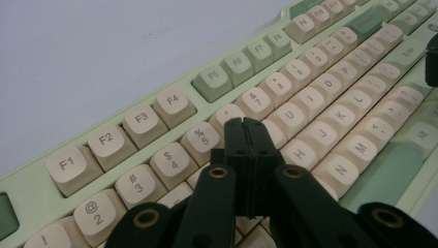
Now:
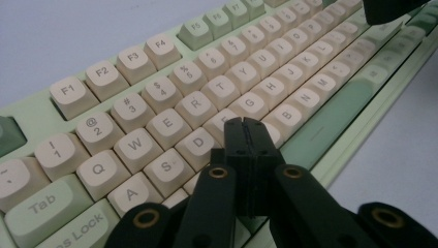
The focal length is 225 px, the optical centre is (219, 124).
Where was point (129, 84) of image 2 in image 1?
[137, 148]
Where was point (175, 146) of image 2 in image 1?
hidden
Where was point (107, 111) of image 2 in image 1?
[111, 185]
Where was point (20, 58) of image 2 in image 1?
[25, 97]
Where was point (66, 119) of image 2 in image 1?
[64, 195]
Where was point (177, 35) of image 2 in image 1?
[191, 82]
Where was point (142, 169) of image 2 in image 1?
out of view
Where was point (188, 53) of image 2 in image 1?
[204, 106]
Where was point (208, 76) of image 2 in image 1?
hidden
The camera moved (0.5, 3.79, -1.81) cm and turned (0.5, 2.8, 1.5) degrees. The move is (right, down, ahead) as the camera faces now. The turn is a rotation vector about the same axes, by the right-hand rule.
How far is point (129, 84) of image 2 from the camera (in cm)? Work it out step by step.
In image 1: (137, 148)
Lens distortion: small
With the camera's turn undone = (137, 148) rotated by (-0.5, -2.8, -1.5) degrees = (125, 153)
Shift in y = 153 - 84 = 69 px
Pixels from centre = 153 - 124 = 29 px
Depth = (focal length * move down - pixels from centre * move ahead) / shift = (225 * 3.79 - 29 * (-1.81)) / 69 = (852.75 - (-52.49)) / 69 = 905.24 / 69 = 13.1 cm
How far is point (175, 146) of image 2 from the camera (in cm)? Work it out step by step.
In image 1: hidden, so can't triangulate
Depth ~ 11.4 cm
